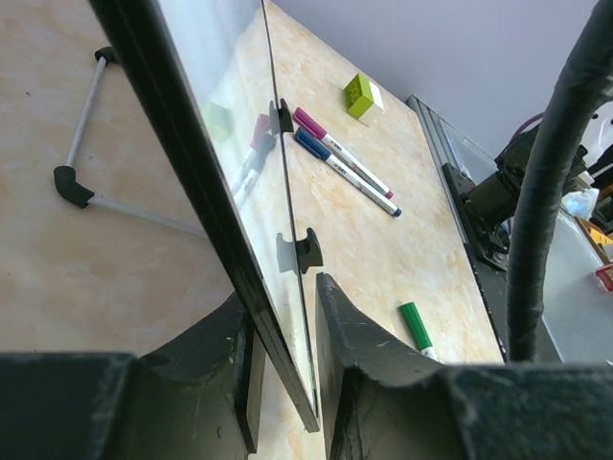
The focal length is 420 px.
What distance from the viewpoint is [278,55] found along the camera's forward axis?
52.4cm

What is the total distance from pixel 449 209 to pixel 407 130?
0.166 meters

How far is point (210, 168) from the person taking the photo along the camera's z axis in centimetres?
6.2

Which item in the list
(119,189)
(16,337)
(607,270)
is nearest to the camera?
(16,337)

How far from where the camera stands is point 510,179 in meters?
0.551

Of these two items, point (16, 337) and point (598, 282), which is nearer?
point (16, 337)

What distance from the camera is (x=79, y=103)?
263 mm

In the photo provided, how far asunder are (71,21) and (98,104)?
0.298 feet

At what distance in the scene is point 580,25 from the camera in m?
0.740

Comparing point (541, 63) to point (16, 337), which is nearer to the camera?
point (16, 337)

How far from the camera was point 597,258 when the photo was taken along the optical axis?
980mm

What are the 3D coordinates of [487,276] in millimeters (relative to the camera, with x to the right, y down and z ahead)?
(220, 57, 515)

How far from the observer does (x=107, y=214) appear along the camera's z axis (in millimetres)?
228

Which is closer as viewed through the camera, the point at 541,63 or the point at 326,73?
the point at 326,73

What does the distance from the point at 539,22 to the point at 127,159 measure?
77.1 centimetres

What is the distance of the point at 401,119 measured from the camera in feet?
2.267

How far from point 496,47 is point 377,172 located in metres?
0.451

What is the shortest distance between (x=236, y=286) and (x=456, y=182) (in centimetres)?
60.4

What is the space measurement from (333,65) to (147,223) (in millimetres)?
486

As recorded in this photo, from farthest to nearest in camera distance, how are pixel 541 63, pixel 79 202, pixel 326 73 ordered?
pixel 541 63 → pixel 326 73 → pixel 79 202

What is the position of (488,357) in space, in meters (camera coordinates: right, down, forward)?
(0.174, 0.123, 0.404)

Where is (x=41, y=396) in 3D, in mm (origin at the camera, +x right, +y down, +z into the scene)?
(-22, 14, 33)

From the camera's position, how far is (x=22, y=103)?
0.234 metres
